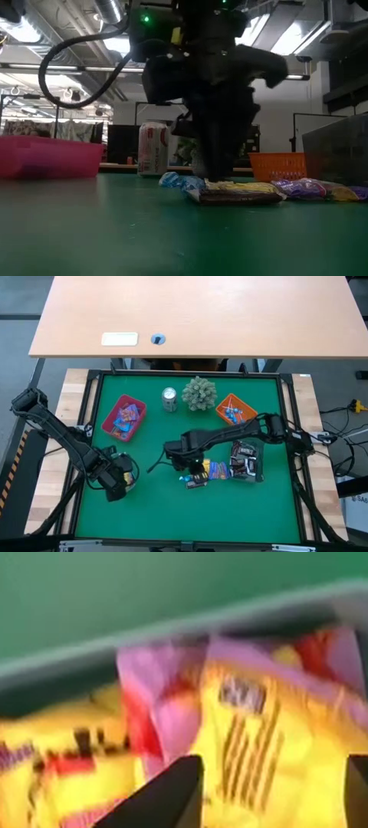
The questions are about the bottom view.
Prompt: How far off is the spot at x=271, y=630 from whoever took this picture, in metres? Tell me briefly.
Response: The distance from the camera to the spot at x=271, y=630 is 0.193m.

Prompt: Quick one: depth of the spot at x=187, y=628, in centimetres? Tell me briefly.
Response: Measured from the camera, the spot at x=187, y=628 is 19.0cm away.

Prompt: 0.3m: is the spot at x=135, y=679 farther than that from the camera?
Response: No.

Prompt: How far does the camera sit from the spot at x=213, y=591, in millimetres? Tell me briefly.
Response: The spot at x=213, y=591 lies at roughly 191mm from the camera.

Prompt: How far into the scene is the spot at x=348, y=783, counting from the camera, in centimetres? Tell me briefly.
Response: Seen from the camera, the spot at x=348, y=783 lies at a depth of 10.1cm.

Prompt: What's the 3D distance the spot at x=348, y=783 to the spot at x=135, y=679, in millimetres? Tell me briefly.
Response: From the spot at x=348, y=783 to the spot at x=135, y=679 it is 76mm.

